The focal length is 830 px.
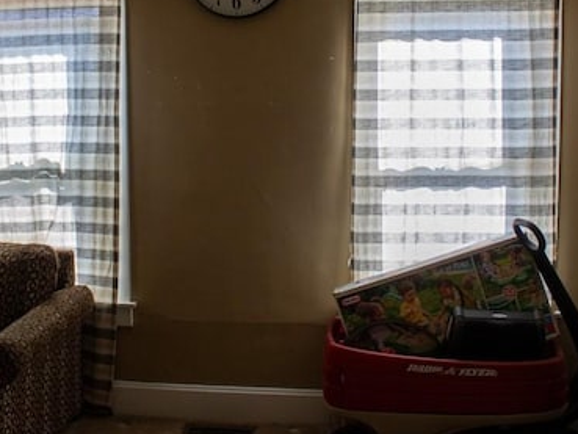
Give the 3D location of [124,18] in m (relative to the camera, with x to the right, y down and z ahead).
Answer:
(-0.74, -0.89, 3.65)

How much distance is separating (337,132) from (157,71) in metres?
0.85

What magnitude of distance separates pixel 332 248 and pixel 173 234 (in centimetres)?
72

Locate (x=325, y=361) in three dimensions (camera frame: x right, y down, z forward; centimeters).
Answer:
(14, 57, 330)

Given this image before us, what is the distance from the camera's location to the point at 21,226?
378 centimetres

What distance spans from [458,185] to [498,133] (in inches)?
10.9

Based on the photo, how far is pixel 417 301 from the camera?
324 cm

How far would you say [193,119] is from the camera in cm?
368

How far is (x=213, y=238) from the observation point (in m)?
3.72

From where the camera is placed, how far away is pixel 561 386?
3.15 metres

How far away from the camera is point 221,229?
3708mm

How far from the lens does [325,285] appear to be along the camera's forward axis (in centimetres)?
370

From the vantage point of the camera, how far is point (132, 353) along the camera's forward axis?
3.85m

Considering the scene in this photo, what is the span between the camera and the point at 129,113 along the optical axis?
3714mm

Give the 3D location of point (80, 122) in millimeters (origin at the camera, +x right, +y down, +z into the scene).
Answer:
(-936, -422, 3677)

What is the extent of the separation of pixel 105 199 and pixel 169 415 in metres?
1.03

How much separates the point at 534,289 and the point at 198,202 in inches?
58.3

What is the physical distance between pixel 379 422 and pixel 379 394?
0.12 m
